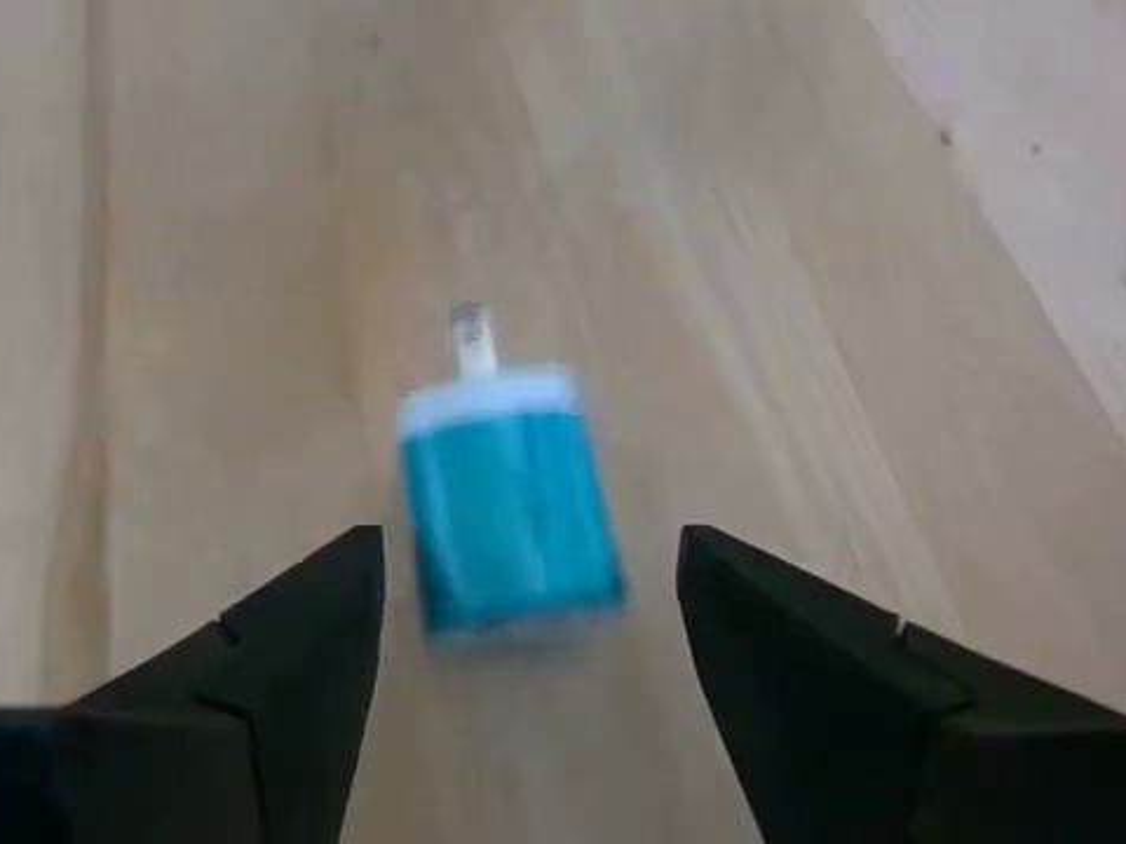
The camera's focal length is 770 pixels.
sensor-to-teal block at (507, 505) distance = 10 cm.
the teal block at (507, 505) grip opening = 3 cm.
